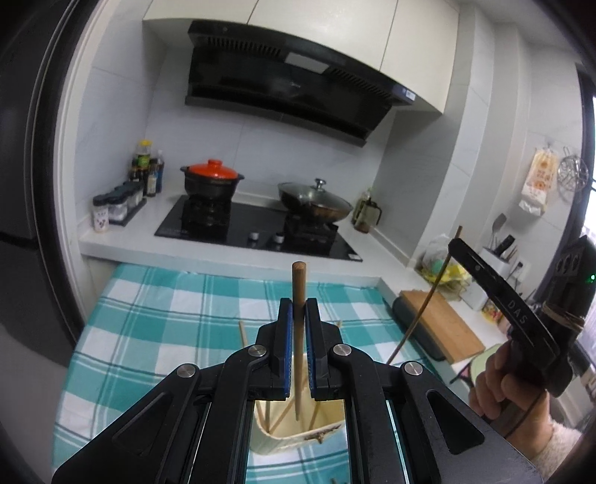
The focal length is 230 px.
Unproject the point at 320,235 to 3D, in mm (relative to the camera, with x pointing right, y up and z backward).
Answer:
(98, 44, -919)

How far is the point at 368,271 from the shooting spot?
2.625 feet

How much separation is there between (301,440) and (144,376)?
0.952 ft

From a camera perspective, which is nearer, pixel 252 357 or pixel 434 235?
pixel 252 357

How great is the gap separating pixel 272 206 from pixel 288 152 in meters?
0.277

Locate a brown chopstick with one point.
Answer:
[298,298]

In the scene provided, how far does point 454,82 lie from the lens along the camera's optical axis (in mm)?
639

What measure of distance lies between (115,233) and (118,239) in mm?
47

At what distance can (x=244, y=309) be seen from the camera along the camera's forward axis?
545 mm

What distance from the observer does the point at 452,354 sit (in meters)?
0.444

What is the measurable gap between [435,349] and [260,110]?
1068 millimetres

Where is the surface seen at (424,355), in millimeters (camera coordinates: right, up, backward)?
(371, -316, -537)

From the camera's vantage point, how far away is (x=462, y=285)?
2.467 ft

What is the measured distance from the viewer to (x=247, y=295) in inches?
23.38

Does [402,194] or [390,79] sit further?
[402,194]

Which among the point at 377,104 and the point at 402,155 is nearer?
the point at 377,104

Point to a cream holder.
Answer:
(282, 432)

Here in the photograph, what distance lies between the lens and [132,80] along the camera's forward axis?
0.501m

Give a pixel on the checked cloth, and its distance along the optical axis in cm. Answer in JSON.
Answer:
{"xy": [167, 317], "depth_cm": 44.1}

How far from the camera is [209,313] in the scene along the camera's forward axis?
1.635 ft
